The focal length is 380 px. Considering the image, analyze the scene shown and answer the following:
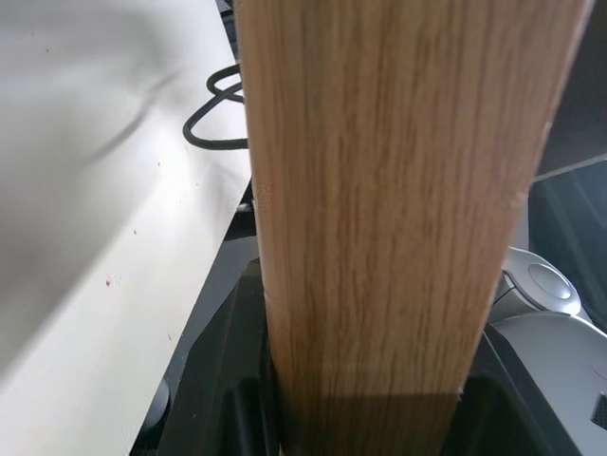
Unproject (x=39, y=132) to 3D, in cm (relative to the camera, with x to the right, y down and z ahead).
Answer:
(-13.3, -4.9, 18.6)

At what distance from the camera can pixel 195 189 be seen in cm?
32.5

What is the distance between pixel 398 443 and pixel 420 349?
2.0 cm

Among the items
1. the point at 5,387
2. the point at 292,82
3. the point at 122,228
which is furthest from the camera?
the point at 122,228

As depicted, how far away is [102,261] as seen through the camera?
20.6cm

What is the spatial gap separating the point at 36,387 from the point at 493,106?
0.615ft

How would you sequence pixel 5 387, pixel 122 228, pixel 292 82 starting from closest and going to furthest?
pixel 292 82 < pixel 5 387 < pixel 122 228

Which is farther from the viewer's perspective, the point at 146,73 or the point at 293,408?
the point at 146,73

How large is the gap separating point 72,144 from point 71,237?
0.055 m

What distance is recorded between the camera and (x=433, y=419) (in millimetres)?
61

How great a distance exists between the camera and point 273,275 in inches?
2.20

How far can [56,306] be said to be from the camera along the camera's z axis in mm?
170

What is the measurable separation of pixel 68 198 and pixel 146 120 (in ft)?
0.362

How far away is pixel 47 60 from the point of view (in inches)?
7.93

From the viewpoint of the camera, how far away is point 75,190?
201 millimetres

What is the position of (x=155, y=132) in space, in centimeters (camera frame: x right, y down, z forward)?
(-11.5, -7.5, 28.9)

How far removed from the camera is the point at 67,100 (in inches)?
8.27

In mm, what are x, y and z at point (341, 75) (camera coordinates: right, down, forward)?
(5, -21, 50)

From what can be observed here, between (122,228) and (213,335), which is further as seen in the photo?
(122,228)

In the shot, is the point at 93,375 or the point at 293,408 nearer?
the point at 293,408

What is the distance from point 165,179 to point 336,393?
26.2 cm

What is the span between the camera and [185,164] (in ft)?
1.047

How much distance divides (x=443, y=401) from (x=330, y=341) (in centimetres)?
2.2
